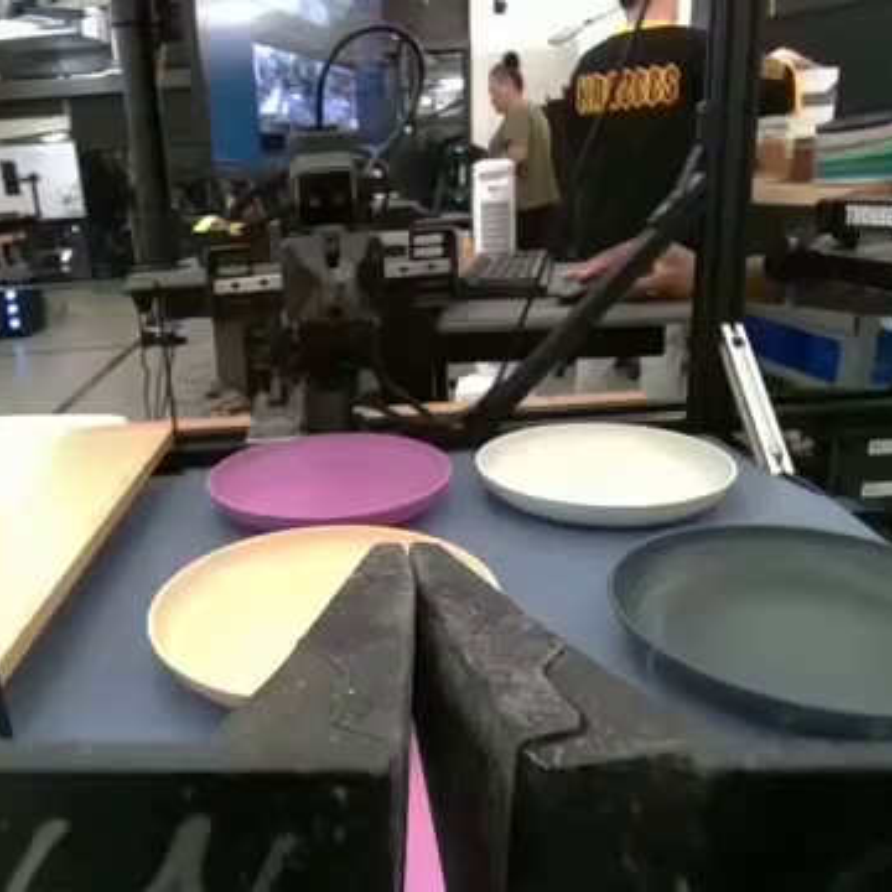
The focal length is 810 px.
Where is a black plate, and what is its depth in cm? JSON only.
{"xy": [821, 630], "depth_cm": 43.2}
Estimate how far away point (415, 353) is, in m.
1.099
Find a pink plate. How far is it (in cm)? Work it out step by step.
Location: (333, 479)
Edge pixels: (209, 485), (449, 475)
Size in pixels = sqrt((449 - 209)**2 + (485 - 475)**2) = 240 px
Real size ~ 19.6 cm
Depth = focal length * real size / size in pixels = 810 * 19.6 / 240 = 66.2 cm
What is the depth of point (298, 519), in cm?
58.7
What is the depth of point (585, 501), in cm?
57.0
